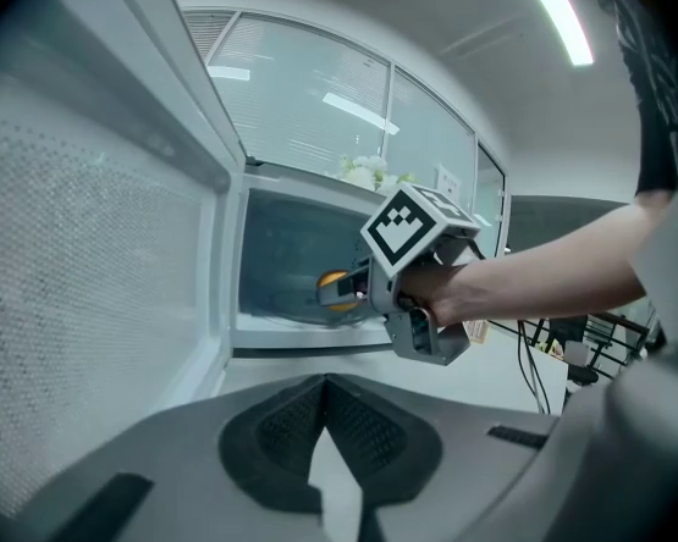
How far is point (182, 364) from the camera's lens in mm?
97

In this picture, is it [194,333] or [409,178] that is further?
[409,178]

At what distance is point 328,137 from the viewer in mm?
867

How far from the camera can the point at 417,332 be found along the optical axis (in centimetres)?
16.9

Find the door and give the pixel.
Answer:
(77, 255)

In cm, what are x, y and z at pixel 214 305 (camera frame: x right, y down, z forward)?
(-11.8, 3.2, 15.1)

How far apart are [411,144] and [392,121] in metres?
0.197

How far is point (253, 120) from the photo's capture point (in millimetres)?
697

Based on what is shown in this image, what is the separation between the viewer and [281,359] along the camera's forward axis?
0.237 meters

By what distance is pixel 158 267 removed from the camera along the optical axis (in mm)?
72

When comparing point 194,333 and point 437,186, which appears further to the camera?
point 437,186

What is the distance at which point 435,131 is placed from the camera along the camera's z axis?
1193 millimetres

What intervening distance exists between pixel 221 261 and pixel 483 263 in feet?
0.786

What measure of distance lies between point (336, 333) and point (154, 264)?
9.55 inches

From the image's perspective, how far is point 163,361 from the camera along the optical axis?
73mm

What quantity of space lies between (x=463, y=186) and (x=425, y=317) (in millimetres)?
1810

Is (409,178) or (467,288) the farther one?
(409,178)

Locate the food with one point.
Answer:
(331, 278)

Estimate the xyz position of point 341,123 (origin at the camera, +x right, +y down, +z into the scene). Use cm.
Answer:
(2.7, -81.4, 88.3)
